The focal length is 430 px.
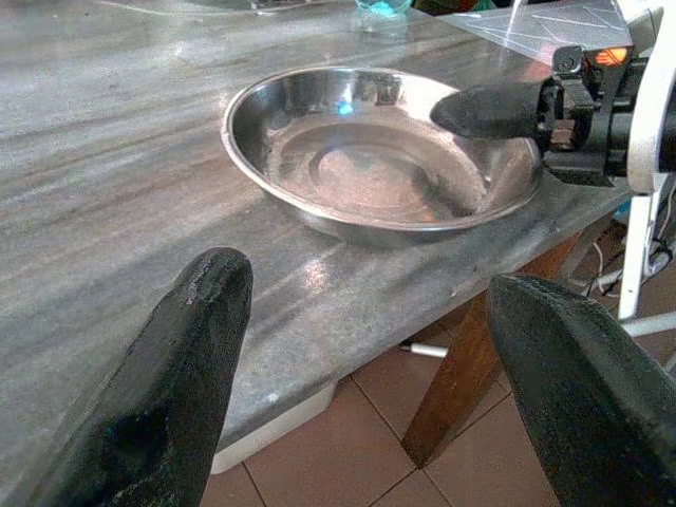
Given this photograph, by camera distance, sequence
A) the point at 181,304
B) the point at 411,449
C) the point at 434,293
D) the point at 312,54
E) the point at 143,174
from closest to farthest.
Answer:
1. the point at 181,304
2. the point at 434,293
3. the point at 143,174
4. the point at 312,54
5. the point at 411,449

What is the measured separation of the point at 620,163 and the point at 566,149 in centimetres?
2.4

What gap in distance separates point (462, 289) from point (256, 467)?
754 millimetres

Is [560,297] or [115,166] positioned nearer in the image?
[560,297]

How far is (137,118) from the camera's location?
267 mm

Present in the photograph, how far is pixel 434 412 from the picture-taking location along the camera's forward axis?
0.709m

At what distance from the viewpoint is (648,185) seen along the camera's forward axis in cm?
19.8

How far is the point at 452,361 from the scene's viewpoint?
2.003 ft

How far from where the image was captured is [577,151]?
0.684ft

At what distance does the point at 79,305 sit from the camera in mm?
162

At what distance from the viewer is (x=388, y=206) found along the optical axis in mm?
228

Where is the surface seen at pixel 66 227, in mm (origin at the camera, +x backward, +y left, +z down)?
(-192, 124, -10)

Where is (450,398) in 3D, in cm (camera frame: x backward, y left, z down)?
(-65.4, -16.7, 22.7)

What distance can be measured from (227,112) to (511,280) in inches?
6.91

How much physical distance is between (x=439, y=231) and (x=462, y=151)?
100 mm

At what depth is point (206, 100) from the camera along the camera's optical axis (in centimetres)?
29.0

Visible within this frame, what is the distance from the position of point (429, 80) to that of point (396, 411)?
0.790 m

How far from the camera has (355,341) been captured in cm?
16.7

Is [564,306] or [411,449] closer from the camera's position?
[564,306]

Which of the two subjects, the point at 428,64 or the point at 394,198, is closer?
the point at 394,198

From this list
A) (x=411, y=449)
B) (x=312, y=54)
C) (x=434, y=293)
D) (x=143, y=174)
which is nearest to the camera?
(x=434, y=293)

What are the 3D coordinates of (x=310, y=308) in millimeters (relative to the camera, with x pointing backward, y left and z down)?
(-173, 13, 24)

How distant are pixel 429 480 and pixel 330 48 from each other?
0.785 meters
